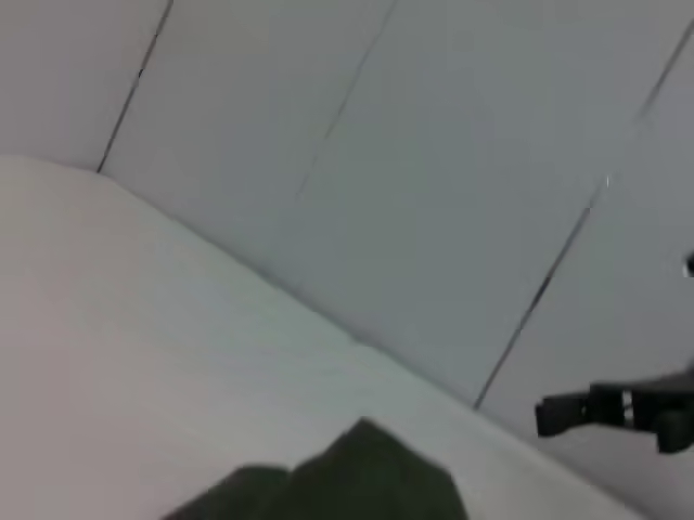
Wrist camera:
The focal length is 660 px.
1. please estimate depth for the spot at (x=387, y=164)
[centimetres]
95.5 centimetres, roughly.
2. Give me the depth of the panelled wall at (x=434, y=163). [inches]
Approximately 36.3 inches.
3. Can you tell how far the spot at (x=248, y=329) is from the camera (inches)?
I'd say 30.1 inches.
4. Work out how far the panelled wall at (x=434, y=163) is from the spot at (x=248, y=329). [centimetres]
Somewhere around 35.9 centimetres.
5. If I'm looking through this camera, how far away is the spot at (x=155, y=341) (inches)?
24.1 inches from the camera.
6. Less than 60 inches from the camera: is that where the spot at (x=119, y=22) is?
Yes
